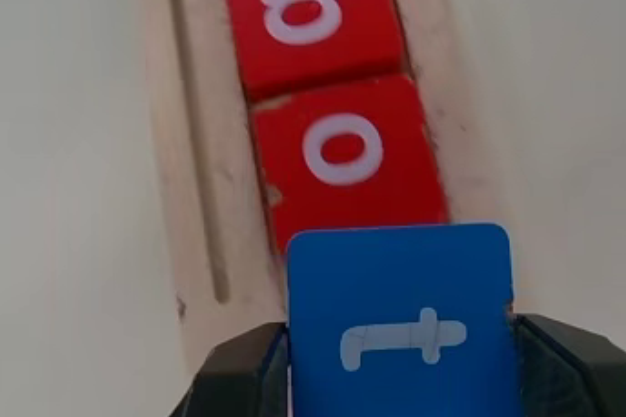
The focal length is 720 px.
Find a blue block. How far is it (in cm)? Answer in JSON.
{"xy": [401, 328], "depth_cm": 9.8}
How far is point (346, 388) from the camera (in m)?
0.097
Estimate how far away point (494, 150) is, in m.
0.145
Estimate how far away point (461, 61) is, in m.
0.149
